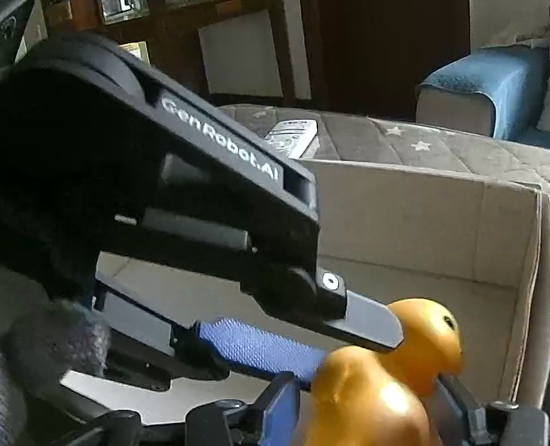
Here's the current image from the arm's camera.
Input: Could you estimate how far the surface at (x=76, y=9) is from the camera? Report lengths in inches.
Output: 145.9
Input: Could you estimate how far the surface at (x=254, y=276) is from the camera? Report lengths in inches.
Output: 5.6
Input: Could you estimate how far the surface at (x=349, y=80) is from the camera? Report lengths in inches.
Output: 101.8
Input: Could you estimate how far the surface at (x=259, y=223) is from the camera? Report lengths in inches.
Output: 5.0
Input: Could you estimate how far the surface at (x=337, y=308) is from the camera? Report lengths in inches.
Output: 6.0
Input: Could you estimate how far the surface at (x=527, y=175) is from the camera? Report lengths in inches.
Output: 15.8
